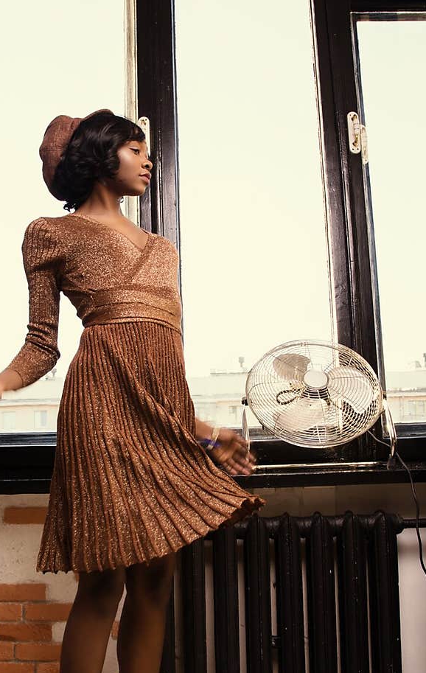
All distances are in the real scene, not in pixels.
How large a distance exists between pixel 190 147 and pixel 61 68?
0.55 meters

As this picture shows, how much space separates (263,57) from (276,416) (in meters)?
1.41

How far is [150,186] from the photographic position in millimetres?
2341

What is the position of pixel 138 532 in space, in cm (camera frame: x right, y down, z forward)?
(-15, 40, 131)

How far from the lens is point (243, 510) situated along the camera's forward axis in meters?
1.40

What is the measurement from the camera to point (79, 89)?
2.41m

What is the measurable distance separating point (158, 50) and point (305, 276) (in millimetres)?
960

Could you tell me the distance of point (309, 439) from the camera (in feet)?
5.94

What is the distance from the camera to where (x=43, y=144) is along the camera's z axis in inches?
65.7

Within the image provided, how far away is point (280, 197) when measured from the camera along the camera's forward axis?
239 centimetres

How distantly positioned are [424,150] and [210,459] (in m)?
1.55

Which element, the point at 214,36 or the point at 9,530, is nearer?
the point at 9,530

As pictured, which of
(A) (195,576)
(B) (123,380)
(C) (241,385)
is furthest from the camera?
(C) (241,385)

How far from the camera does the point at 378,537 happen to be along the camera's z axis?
6.24 feet

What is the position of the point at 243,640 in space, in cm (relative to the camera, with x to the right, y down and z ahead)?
(9, 92, 195)

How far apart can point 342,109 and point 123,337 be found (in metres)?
1.40

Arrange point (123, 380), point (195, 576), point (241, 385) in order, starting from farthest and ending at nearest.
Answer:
1. point (241, 385)
2. point (195, 576)
3. point (123, 380)

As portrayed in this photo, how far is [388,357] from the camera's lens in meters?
2.28

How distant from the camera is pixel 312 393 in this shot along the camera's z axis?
5.98ft

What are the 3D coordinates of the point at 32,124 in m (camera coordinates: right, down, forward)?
(-0.64, -0.74, 2.37)

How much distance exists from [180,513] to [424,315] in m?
1.34

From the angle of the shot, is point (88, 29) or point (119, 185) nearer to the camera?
point (119, 185)

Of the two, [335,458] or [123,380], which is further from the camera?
[335,458]
